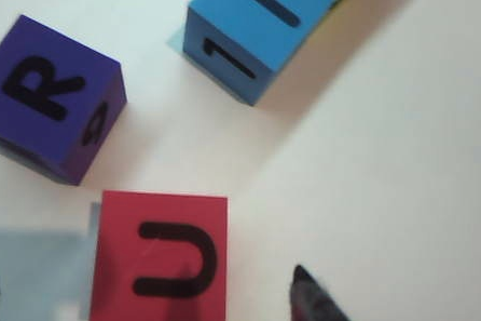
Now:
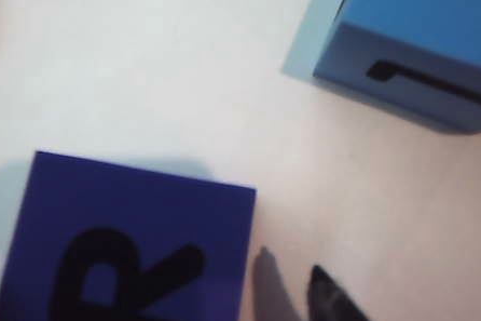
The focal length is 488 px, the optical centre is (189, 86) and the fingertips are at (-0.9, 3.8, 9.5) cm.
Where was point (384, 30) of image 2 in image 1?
[205, 16]
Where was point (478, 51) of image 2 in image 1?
[241, 38]
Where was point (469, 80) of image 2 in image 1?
[239, 56]
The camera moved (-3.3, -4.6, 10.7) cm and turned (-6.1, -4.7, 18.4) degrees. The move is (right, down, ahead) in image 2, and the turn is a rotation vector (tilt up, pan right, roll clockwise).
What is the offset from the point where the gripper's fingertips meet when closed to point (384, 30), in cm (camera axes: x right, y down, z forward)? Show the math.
Match in image 1: (205, 16)
Lens distortion: small
Corrected for the turn = (205, 16) rotated by (6.1, 4.7, -18.4) degrees = (213, -46)
Disparity in x = 213 − 384 = -171 px
Pixels from centre = 213 − 189 = 24 px
Depth = (focal length × move right − pixels from centre × move ahead) ÷ disparity = (488 × (-3.3) − 24 × 10.7) ÷ (-171) = (-1610.4 − 256.8) ÷ (-171) = -1867.2 ÷ (-171) = 10.9 cm
Right of the camera = (x − centre x) × depth ÷ focal length = (384 − 189) × 10.9 ÷ 488 = 4.4 cm
Down from the camera = (y − centre y) × depth ÷ focal length = (30 − 86) × 10.9 ÷ 488 = -1.3 cm
From the fingertips = (right, down, depth) − fingertips = (4.4, -1.3, 10.9) − (-0.9, 3.8, 9.5) = (5.3, -5.1, 1.4) cm
Would the fingertips close on that exact spot? no
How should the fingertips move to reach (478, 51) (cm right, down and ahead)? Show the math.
Match in image 1: (241, 38)
Lens distortion: small
Corrected for the turn = (241, 38) rotated by (6.1, 4.7, -18.4) degrees = (256, -36)
Disparity in x = 256 − 478 = -222 px
Pixels from centre = 256 − 189 = 67 px
Depth = (focal length × move right − pixels from centre × move ahead) ÷ disparity = (488 × (-3.3) − 67 × 10.7) ÷ (-222) = (-1610.4 − 716.9) ÷ (-222) = -2327.3 ÷ (-222) = 10.5 cm
Right of the camera = (x − centre x) × depth ÷ focal length = (478 − 189) × 10.5 ÷ 488 = 6.2 cm
Down from the camera = (y − centre y) × depth ÷ focal length = (51 − 86) × 10.5 ÷ 488 = -0.8 cm
From the fingertips = (right, down, depth) − fingertips = (6.2, -0.8, 10.5) − (-0.9, 3.8, 9.5) = (7.1, -4.6, 1.0) cm
Would the fingertips close on that exact spot? no
